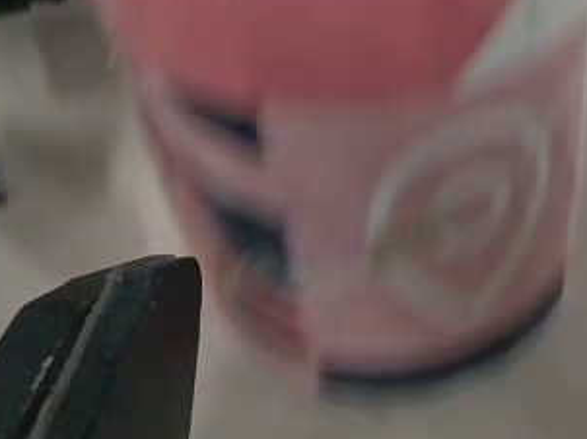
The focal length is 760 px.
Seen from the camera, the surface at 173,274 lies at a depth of 4 inches.
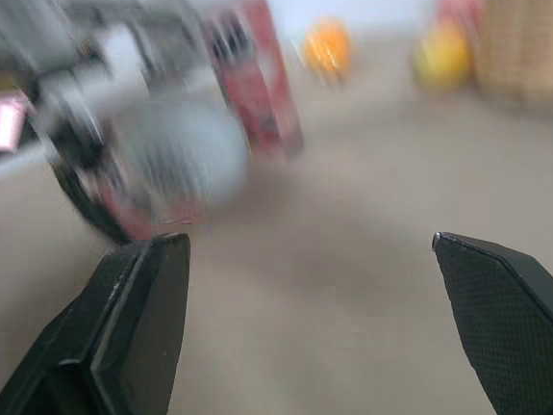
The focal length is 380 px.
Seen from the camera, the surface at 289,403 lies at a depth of 7 inches.
